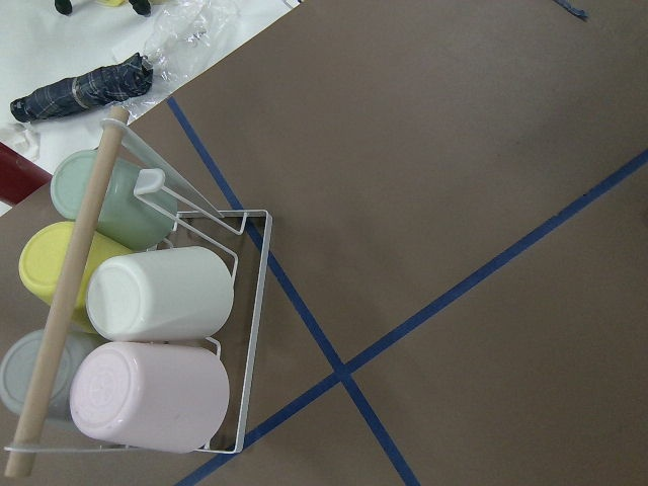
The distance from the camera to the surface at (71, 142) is 29 inches.
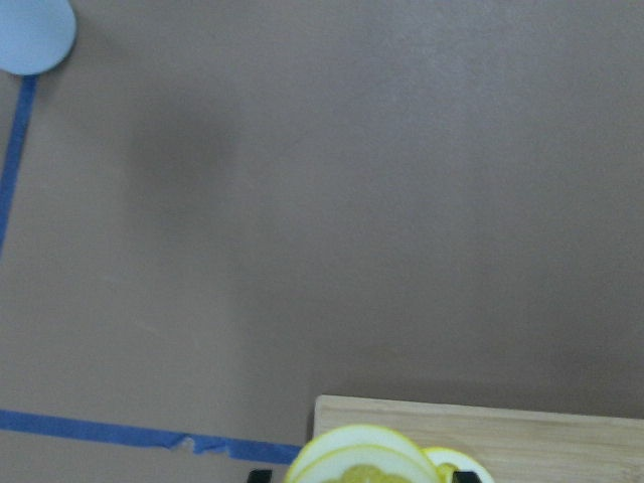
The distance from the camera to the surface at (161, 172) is 11 inches.
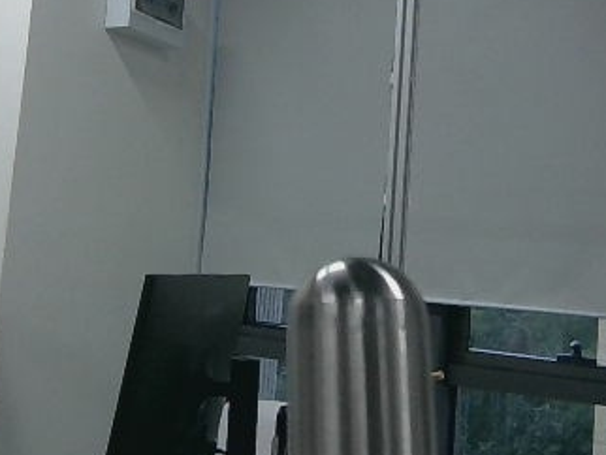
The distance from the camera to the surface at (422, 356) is 6 inches.
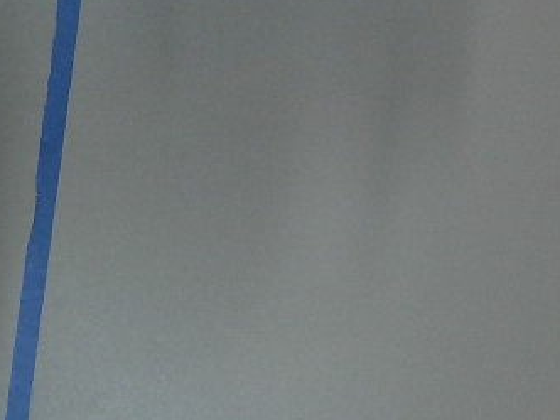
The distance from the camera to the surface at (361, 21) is 14 inches.
